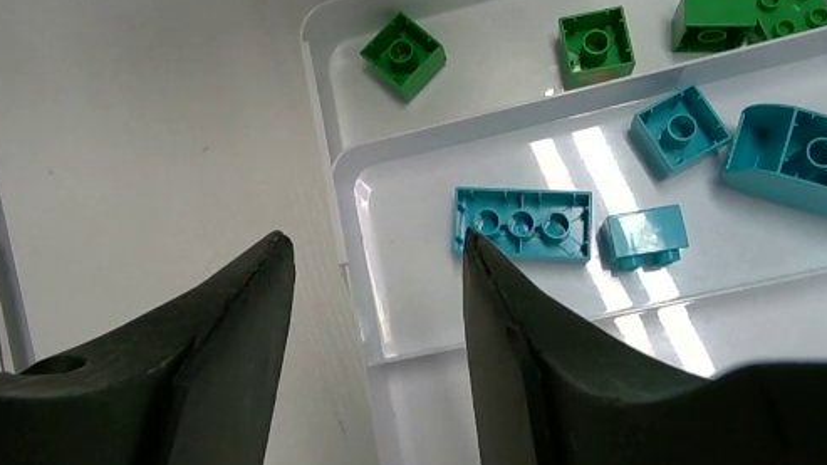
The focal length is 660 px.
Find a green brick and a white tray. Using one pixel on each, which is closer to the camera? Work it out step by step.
Green brick: at (406, 56), depth ≈ 35.4 cm
White tray: at (770, 282), depth ≈ 29.9 cm
Depths: 29.9 < 35.4
Answer: white tray
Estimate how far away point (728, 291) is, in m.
0.302
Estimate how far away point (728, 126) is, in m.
0.320
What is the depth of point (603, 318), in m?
0.313
